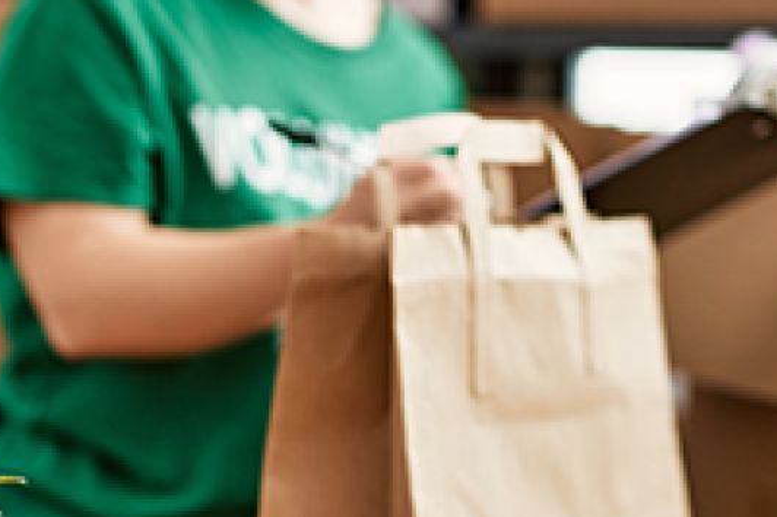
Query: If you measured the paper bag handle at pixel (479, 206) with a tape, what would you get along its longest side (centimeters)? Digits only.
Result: 18.8
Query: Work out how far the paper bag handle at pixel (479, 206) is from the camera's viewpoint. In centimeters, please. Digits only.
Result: 154.2
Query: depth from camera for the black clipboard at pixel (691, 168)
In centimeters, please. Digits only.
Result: 175.3
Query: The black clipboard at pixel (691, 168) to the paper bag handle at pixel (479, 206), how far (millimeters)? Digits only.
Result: 265
